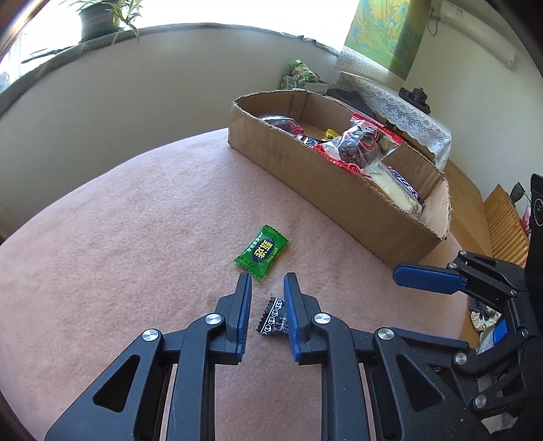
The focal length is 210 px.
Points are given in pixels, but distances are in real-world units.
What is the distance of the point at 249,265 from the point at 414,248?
5.40 inches

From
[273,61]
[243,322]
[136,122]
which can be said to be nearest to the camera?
[243,322]

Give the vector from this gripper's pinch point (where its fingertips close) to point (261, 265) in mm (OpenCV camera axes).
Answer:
(-5, -4, 24)

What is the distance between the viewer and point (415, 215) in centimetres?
17.0

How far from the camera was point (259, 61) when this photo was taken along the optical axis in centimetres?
58.3

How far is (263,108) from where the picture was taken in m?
0.25

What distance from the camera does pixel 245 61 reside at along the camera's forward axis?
55.4cm

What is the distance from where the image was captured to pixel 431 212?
19.3 centimetres

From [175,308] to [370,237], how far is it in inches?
6.70

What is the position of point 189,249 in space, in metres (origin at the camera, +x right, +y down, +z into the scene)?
(-0.062, 0.019, 0.155)

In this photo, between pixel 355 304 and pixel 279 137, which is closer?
pixel 355 304

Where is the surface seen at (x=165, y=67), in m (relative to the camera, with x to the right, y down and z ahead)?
(-0.285, -0.439, 0.404)

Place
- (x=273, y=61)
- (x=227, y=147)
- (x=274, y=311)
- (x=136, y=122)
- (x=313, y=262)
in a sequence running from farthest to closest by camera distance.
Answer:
(x=273, y=61), (x=136, y=122), (x=227, y=147), (x=313, y=262), (x=274, y=311)

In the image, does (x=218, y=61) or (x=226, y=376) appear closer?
(x=226, y=376)

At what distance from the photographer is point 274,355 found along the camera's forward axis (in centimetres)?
11.7

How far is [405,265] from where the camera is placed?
119mm

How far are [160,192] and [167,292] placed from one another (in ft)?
0.33

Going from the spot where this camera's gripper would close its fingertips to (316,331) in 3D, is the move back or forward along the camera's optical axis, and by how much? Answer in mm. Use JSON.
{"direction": "back", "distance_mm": 57}

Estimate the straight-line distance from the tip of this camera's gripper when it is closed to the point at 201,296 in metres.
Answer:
0.05

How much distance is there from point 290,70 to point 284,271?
2.787 feet

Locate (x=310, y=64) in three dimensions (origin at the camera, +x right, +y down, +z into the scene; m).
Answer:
(0.195, -0.729, 0.730)

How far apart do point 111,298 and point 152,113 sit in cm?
58.0

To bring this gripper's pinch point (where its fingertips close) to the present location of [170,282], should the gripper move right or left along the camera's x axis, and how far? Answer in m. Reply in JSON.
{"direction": "left", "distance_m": 0.071}

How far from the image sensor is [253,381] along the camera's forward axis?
104 millimetres

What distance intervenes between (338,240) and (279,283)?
0.240ft

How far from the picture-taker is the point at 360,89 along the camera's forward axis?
87.8cm
